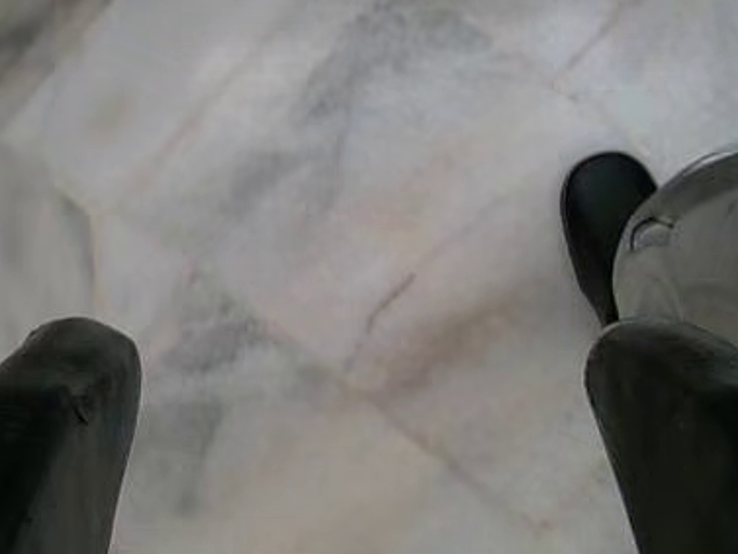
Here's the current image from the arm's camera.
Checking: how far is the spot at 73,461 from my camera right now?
It's 0.068 meters away.

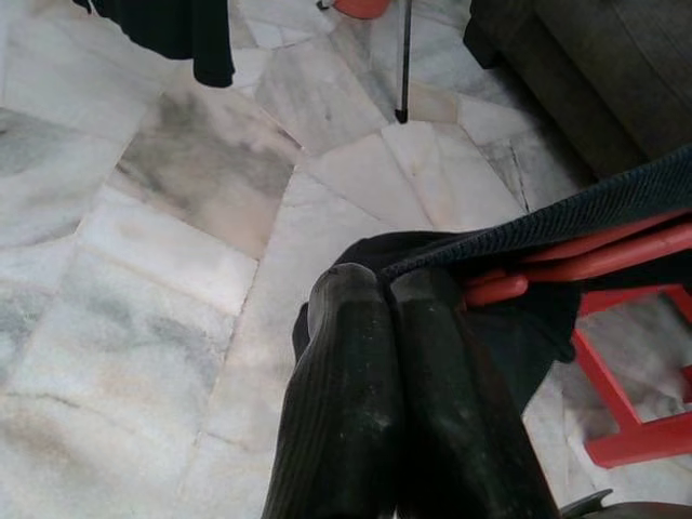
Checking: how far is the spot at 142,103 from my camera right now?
It's 0.892 meters away.

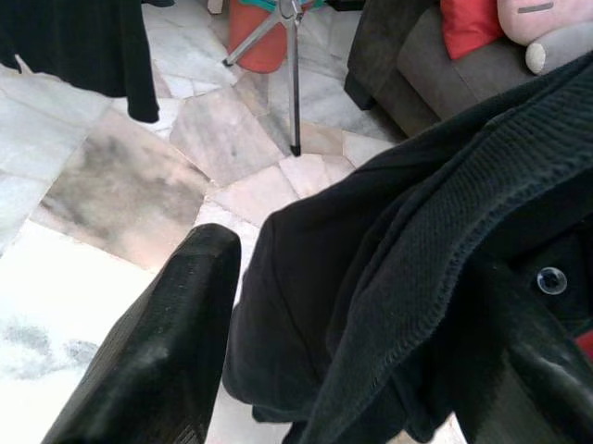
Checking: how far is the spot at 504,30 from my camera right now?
It's 0.912 meters away.

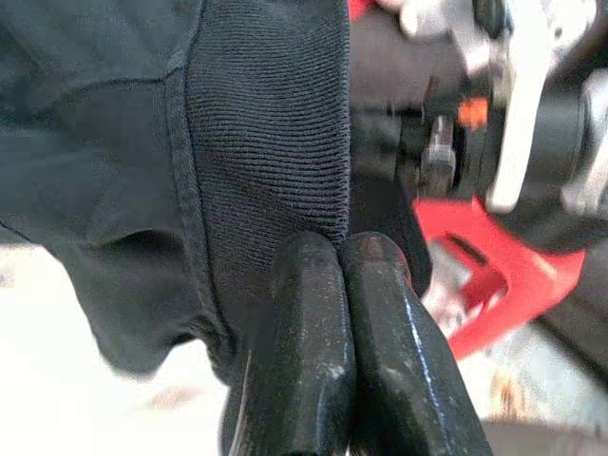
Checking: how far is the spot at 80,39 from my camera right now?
It's 0.143 meters away.

